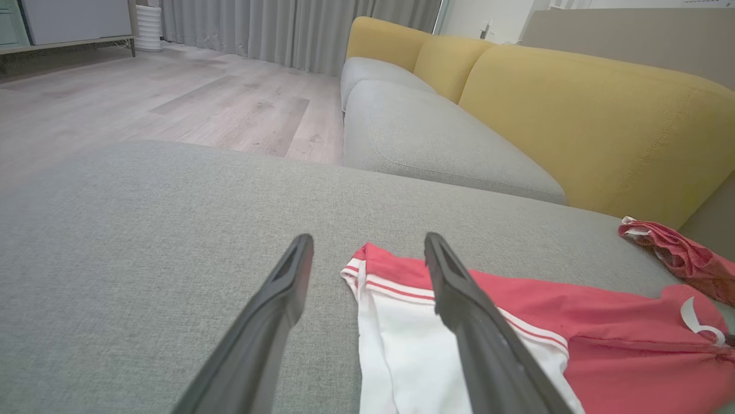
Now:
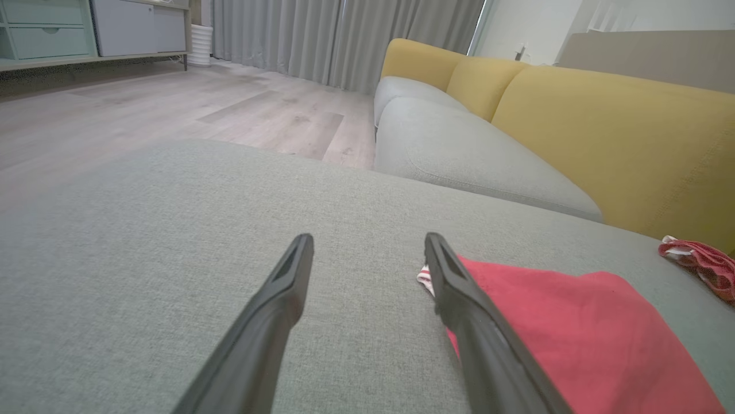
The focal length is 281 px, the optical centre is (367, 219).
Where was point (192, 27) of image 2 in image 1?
[137, 8]
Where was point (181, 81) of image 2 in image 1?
[129, 68]
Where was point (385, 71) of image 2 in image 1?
[350, 52]
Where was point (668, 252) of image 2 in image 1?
[627, 232]
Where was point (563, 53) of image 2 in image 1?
[526, 31]
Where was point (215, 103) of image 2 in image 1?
[168, 91]
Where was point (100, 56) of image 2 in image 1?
[32, 45]
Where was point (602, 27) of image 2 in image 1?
[562, 5]
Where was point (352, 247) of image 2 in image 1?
[312, 259]
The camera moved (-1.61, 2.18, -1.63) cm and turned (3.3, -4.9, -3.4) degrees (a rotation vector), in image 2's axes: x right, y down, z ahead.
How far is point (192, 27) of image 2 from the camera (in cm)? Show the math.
Match in image 1: (137, 8)
Lens distortion: too large to triangulate
Depth ≈ 244.3 cm
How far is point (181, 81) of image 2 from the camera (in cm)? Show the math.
Match in image 1: (129, 68)
Lens distortion: too large to triangulate
Depth ≈ 212.5 cm
